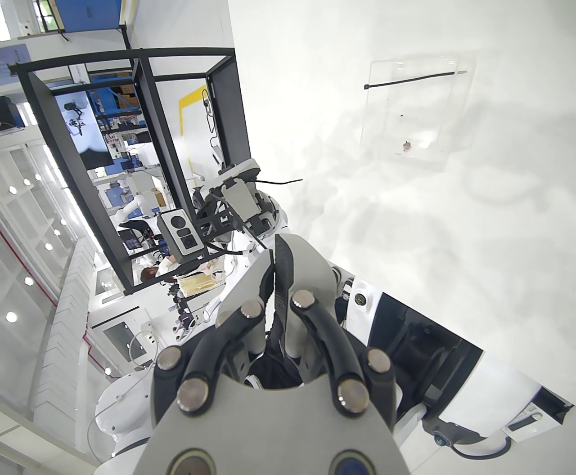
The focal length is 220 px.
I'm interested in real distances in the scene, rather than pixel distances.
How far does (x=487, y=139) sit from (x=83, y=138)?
482.1 centimetres

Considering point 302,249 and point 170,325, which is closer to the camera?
point 302,249

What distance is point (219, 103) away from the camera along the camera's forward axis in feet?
3.047

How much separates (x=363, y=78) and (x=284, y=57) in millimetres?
176

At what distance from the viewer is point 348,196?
14.94 inches

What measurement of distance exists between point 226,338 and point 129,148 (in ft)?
15.978

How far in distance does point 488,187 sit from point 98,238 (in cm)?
100.1

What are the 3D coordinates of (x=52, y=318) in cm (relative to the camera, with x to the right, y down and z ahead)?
(-404.7, 137.4, 364.7)

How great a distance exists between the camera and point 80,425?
2.942 m

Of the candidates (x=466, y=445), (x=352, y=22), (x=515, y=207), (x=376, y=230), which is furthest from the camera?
(x=466, y=445)

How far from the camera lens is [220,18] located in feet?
4.245

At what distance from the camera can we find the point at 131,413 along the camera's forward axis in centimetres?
37.3

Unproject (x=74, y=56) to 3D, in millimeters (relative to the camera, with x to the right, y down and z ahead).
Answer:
(-560, -504, 520)

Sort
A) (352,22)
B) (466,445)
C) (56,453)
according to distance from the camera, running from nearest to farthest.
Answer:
(352,22) < (466,445) < (56,453)

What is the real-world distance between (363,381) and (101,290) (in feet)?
18.898

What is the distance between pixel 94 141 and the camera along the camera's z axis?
11.122 feet

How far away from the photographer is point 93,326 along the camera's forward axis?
405.5cm

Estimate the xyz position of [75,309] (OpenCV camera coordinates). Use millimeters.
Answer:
(-3785, 1280, 3880)

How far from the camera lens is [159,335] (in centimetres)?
445.9

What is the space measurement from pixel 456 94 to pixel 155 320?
532.8 centimetres

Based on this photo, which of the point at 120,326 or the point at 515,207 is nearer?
the point at 515,207

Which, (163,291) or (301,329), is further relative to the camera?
(163,291)

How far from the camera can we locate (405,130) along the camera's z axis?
0.857 feet
